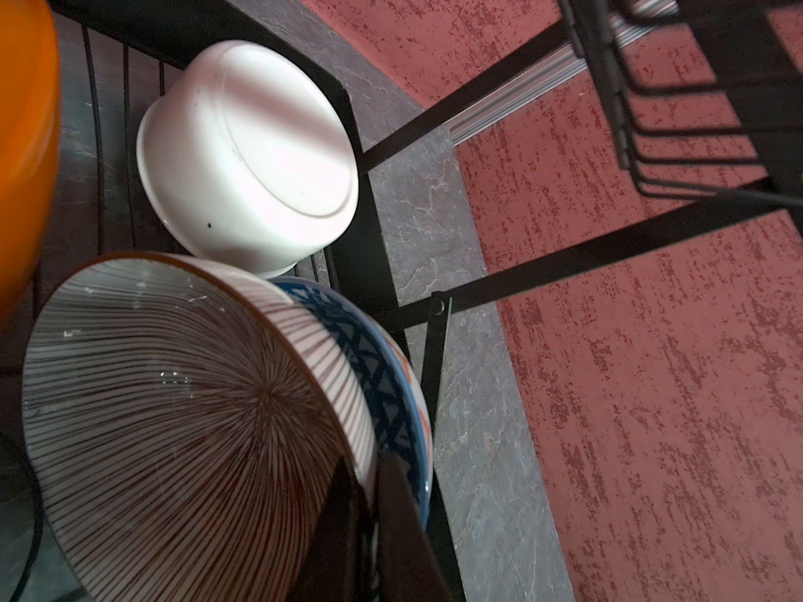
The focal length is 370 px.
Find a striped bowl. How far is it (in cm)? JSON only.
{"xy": [198, 415], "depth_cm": 13.7}
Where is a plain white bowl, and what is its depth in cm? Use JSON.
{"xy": [245, 153], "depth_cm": 15.4}
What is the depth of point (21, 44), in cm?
7.8
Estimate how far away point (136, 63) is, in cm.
19.1
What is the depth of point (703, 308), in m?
0.465
